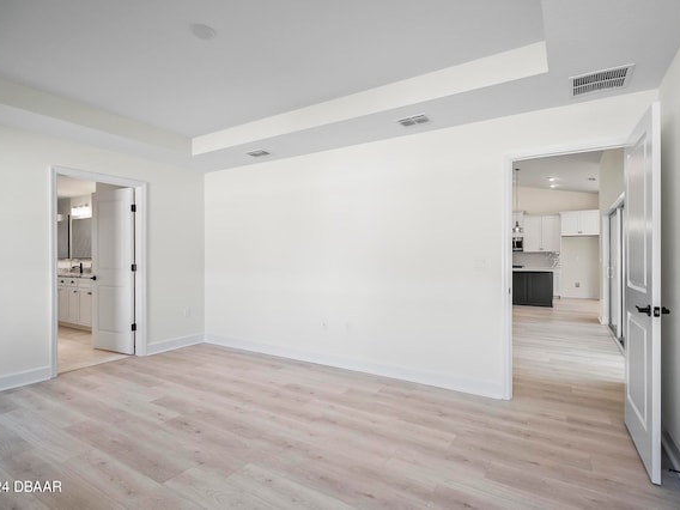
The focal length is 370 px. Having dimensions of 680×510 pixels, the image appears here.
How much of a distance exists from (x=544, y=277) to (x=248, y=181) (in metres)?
7.63

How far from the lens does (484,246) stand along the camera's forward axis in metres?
3.41

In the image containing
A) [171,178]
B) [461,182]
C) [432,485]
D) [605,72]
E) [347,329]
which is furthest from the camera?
[171,178]

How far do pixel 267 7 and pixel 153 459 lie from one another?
2932 millimetres

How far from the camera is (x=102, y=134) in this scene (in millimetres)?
3932

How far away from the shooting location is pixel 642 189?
231 cm

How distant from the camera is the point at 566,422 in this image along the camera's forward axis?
2.84 metres

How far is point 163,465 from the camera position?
7.60ft

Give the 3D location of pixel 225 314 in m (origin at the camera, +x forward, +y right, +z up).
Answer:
(5.40, -1.67, -0.87)

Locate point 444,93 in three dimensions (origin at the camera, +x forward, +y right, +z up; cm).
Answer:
(292, 85, 130)

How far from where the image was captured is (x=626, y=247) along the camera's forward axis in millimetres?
2824

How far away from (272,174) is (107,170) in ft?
6.39

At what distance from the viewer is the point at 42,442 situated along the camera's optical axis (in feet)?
8.56

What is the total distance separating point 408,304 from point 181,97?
9.97 ft

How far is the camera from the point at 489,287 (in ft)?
11.1

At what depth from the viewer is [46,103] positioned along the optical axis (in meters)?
3.43

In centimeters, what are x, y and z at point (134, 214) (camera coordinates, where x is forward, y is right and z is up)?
(488, -270, 53)

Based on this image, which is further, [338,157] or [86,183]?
[86,183]

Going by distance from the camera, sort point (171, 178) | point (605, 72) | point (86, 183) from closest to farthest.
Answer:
point (605, 72), point (171, 178), point (86, 183)

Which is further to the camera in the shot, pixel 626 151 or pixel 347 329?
pixel 347 329

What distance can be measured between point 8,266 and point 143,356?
1.78 m

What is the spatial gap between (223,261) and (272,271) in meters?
0.97

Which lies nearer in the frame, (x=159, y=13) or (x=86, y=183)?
(x=159, y=13)
